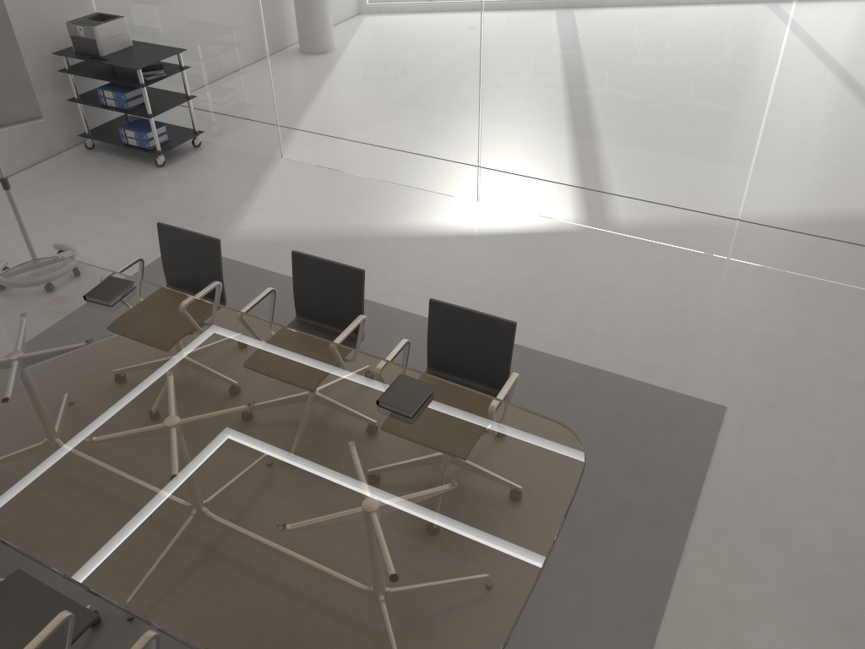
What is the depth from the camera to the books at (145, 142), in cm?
651.4
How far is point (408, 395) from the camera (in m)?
2.950
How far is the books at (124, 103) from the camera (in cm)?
638.8
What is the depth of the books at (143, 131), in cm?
647.1
